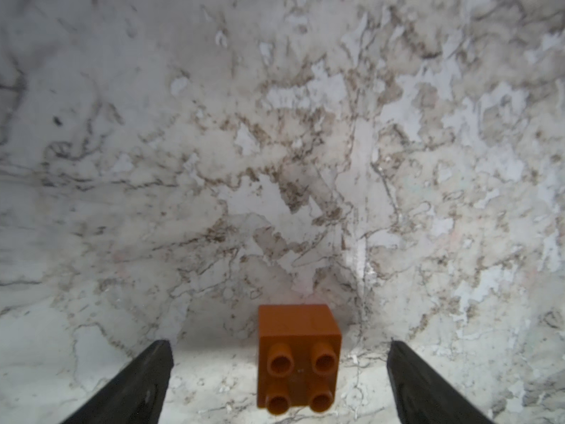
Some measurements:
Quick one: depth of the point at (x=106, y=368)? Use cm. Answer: The point at (x=106, y=368) sits about 10.2 centimeters away.
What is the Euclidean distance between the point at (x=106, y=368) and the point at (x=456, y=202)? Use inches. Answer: Best guess: 6.7 inches.
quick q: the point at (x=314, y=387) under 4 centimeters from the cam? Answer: no
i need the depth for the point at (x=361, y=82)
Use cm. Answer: Close to 9.2 centimeters.
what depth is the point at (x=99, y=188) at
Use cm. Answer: Somewhere near 8.8 centimeters.
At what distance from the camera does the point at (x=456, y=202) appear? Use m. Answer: It's about 0.107 meters away.
